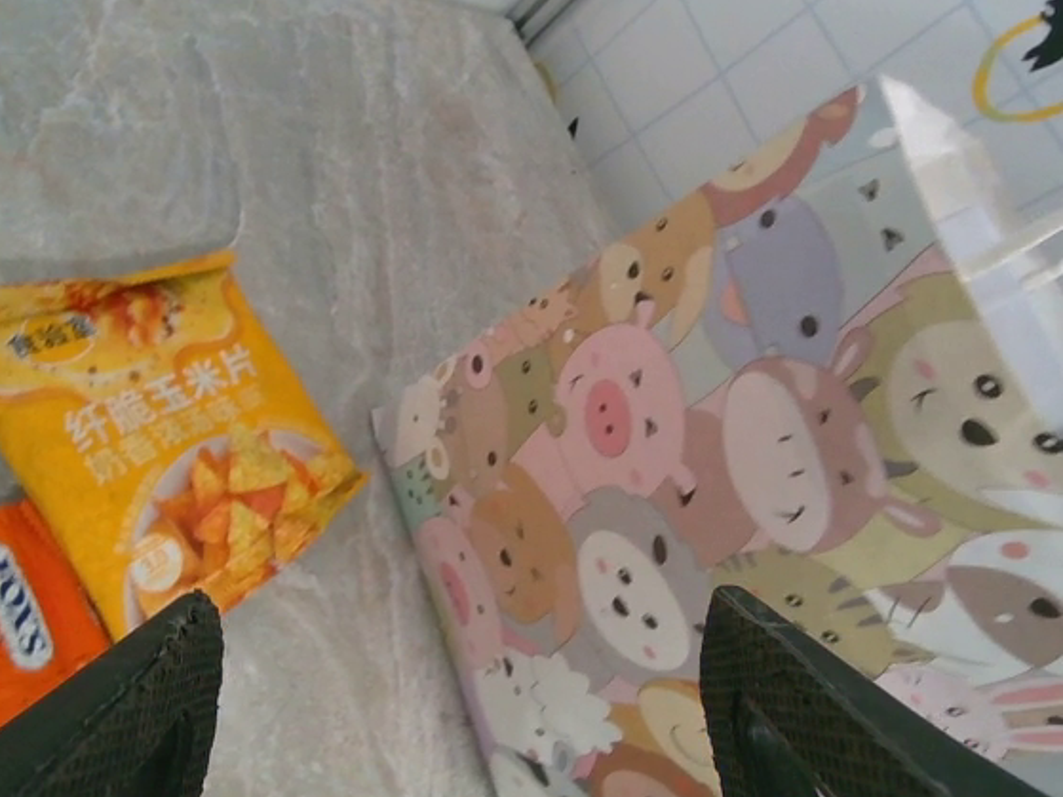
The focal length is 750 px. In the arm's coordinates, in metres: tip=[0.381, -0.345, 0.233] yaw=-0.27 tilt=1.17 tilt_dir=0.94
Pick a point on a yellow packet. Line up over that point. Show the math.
Yellow packet: at (160, 436)
Spot straight below the gripper: (29, 753)
Gap right in the picture ≈ 0.013 m
Gap up in the picture ≈ 0.111 m
Picture right, in the arm's axes = (cos(yaw), sin(yaw)) = (cos(-0.27), sin(-0.27)) = (0.964, -0.267)
Picture up, in the arm's axes = (-sin(yaw), cos(yaw)) = (0.267, 0.964)
Move = gap right × picture right + gap up × picture up = 0.013 × (0.964, -0.267) + 0.111 × (0.267, 0.964) = (0.042, 0.104) m
Target = tip + move = (0.381, -0.345) + (0.042, 0.104) = (0.423, -0.241) m
Length of the move = √(0.042² + 0.104²) = 0.112 m
Lined up before the move (within 0.02 m)? 0.112 ≥ 0.02, so no
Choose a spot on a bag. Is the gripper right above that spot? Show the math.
Bag: at (740, 465)
Spot straight below the gripper: (29, 753)
Gap right in the picture ≈ 0.125 m
Gap up in the picture ≈ 0.068 m
Picture right, in the arm's axes = (cos(yaw), sin(yaw)) = (cos(-0.27), sin(-0.27)) = (0.964, -0.267)
Picture up, in the arm's axes = (-sin(yaw), cos(yaw)) = (0.267, 0.964)
Move = gap right × picture right + gap up × picture up = 0.125 × (0.964, -0.267) + 0.068 × (0.267, 0.964) = (0.139, 0.032) m
Target = tip + move = (0.381, -0.345) + (0.139, 0.032) = (0.520, -0.313) m
Length of the move = √(0.139² + 0.032²) = 0.143 m
Lined up (within 0.02 m)? 0.143 ≥ 0.02, so no
